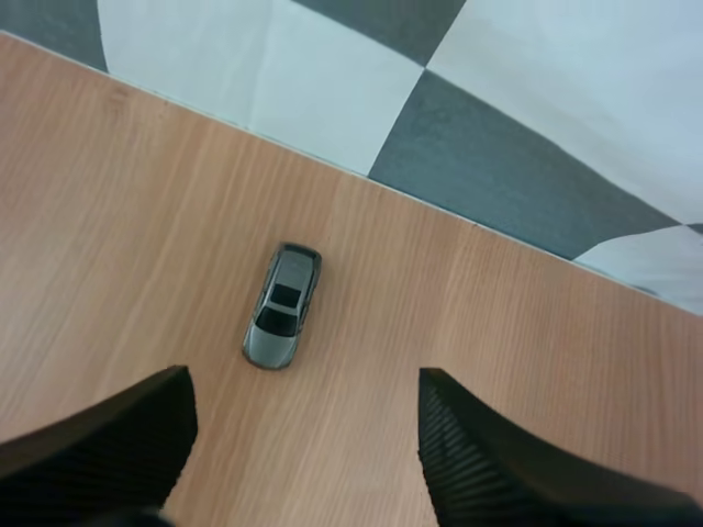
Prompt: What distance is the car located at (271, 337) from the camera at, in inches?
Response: 8.4 inches.

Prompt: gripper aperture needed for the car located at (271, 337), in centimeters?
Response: 2.5 centimeters.

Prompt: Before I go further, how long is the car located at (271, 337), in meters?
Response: 0.065 meters.

